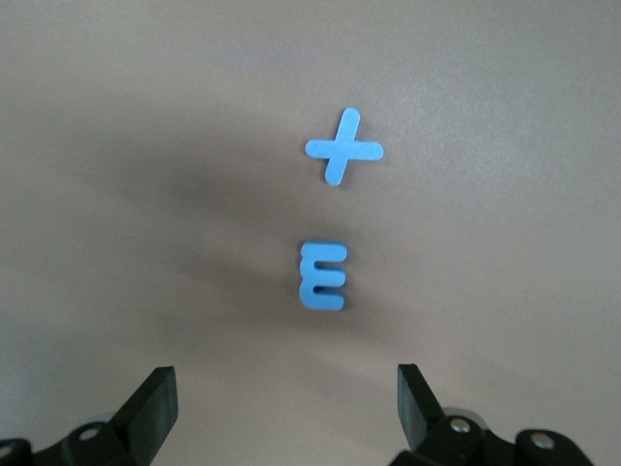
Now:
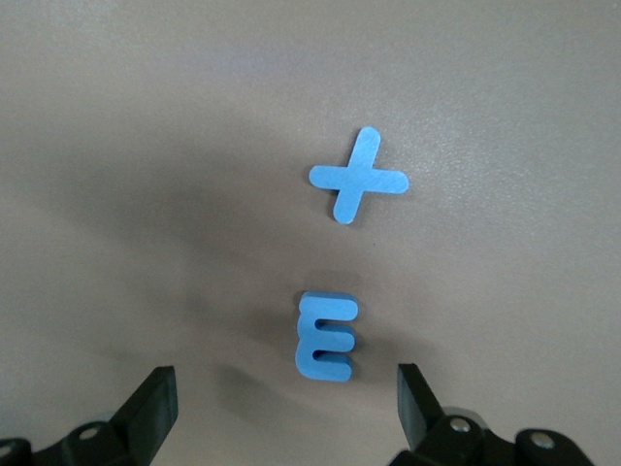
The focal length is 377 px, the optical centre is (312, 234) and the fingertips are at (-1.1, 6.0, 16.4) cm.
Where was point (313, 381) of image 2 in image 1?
[314, 311]
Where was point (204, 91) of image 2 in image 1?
[221, 84]
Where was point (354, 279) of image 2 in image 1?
[344, 229]
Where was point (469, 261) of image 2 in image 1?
[435, 213]
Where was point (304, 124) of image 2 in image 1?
[300, 108]
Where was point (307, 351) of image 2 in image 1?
[308, 287]
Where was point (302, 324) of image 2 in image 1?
[303, 266]
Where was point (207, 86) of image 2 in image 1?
[223, 80]
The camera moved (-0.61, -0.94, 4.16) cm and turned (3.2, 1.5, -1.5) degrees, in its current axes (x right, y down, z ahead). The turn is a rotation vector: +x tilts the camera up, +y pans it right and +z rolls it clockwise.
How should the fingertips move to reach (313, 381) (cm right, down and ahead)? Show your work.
Match in image 1: (314, 311)
Lens distortion: small
With the camera's turn undone = (314, 311) rotated by (-3.2, -1.5, 1.5) degrees = (302, 333)
Parallax in y = 333 - 381 = -48 px
Pixels from centre = 333 - 234 = 99 px
Depth = (focal length * move down - pixels from centre * move ahead) / parallax = (377 * (-0.94) - 99 * 4.16) / (-48) = (-354.38 - 411.84) / (-48) = -766.22 / (-48) = 16.0 cm
Right of the camera = (x - centre x) * depth / focal length = (313 - 312) * 16.0 / 377 = 0.0 cm
Down from the camera = (y - centre y) * depth / focal length = (381 - 234) * 16.0 / 377 = 6.2 cm
From the fingertips = (right, down, depth) - fingertips = (0.0, 6.2, 16.0) - (-1.1, 6.0, 16.4) = (1.1, 0.2, -0.4) cm
Between the fingers? yes
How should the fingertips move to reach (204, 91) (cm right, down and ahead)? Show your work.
Match in image 1: (221, 84)
Lens distortion: small, but the point shifts too little to triangulate reliably
Depth: about 14.5 cm
Right of the camera = (x - centre x) * depth / focal length = (204 - 312) * 14.5 / 377 = -4.2 cm
Down from the camera = (y - centre y) * depth / focal length = (91 - 234) * 14.5 / 377 = -5.5 cm
From the fingertips = (right, down, depth) - fingertips = (-4.2, -5.5, 14.5) - (-1.1, 6.0, 16.4) = (-3.1, -11.5, -1.9) cm
Between the fingers? no
